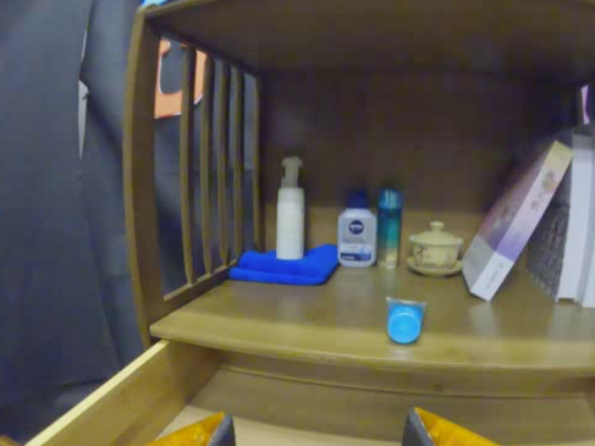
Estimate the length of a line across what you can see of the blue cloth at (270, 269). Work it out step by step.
Physical size: about 16.3 cm
Edges: (229, 273), (338, 263)
Size in the image = sqrt((338 - 229)^2 + (273 - 263)^2) = 109 px
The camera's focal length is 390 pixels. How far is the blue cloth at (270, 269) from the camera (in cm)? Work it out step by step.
Distance from the camera = focal length * physical size / size in the image = 390 * 16.3 / 109 = 58.3 cm
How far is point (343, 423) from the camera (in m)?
0.41
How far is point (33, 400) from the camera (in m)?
0.88
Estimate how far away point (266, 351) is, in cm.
35.0
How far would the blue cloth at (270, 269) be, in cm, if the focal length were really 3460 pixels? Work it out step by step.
Distance from the camera = focal length * physical size / size in the image = 3460 * 16.3 / 109 = 517.4 cm
